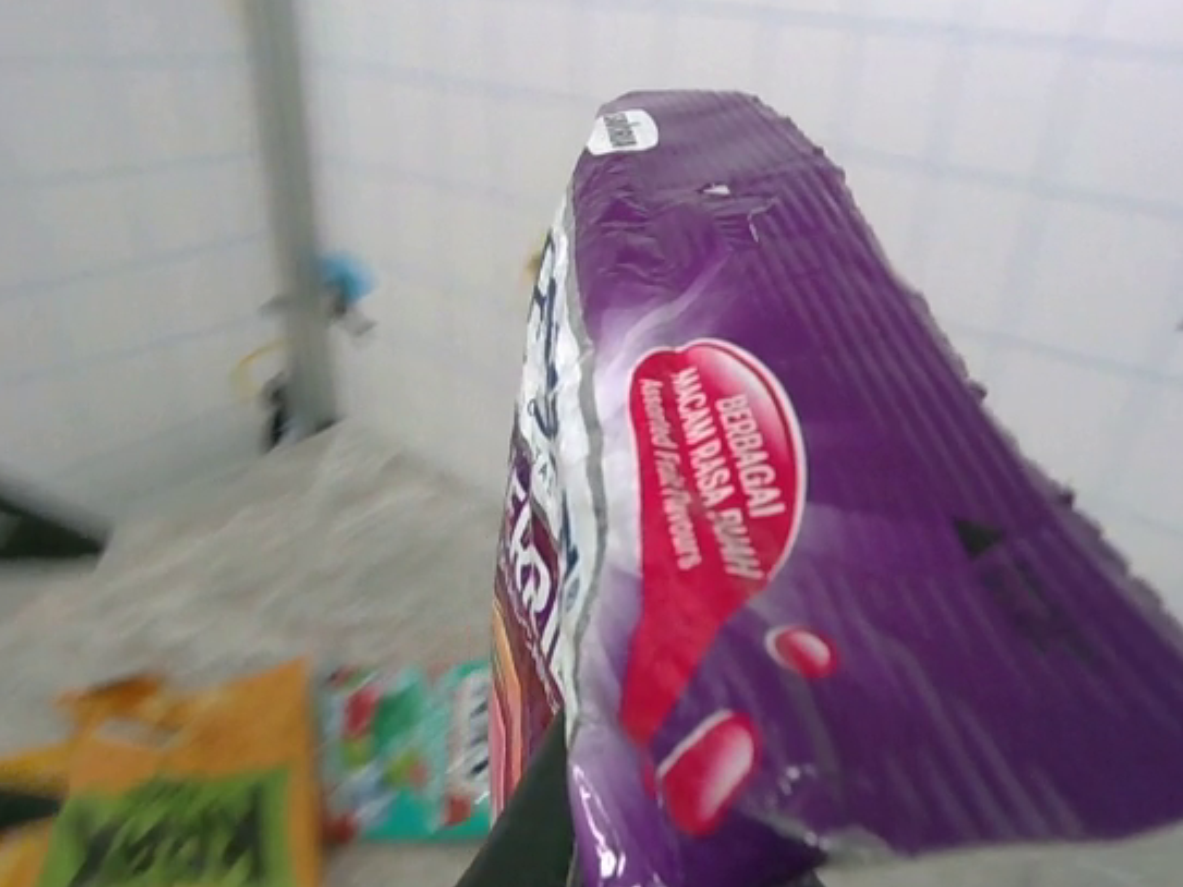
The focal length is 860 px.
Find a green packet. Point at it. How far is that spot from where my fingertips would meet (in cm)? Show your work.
Where the fingertips would meet: pixel (636, 746), depth: about 9.5 cm
Green packet: pixel (404, 733), depth: about 53.2 cm
Ahead = object depth - fingertip depth = 53.2 - 9.5 = 43.7 cm
Right of the fingertips: about -13.6 cm
Down from the fingertips: about 15.2 cm
Straight-line distance = sqrt(ahead^2 + right^2 + down^2) = sqrt(43.7^2 + (-13.6)^2 + 15.2^2) = 48.2 cm
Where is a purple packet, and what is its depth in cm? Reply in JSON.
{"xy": [824, 628], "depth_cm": 6.7}
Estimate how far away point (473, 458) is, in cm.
86.3
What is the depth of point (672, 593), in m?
0.07
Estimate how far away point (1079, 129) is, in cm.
45.7
